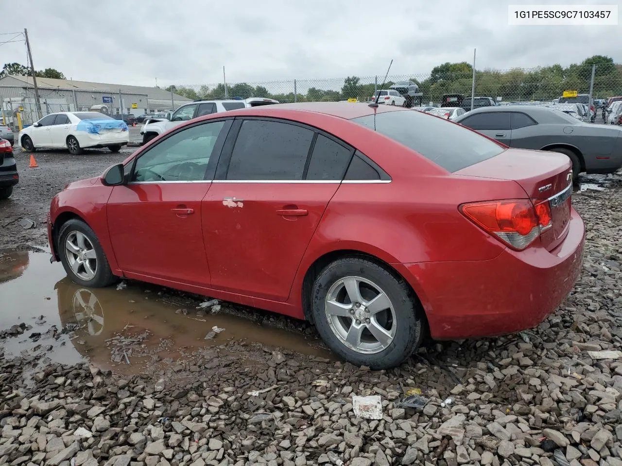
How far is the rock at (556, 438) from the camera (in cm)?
228.9
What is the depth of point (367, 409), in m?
2.639
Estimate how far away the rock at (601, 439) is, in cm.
223.8
